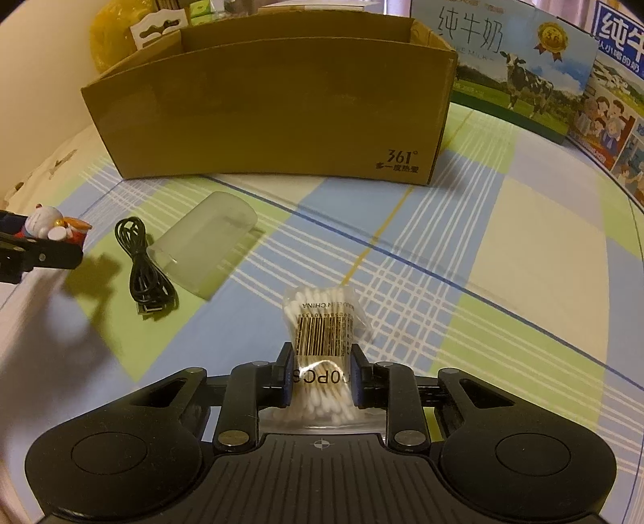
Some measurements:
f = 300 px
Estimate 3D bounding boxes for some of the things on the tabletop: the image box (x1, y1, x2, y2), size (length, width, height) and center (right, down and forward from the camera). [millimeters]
1. black coiled cable: [114, 216, 177, 314], [124, 29, 17], [-142, -8, 203] mm

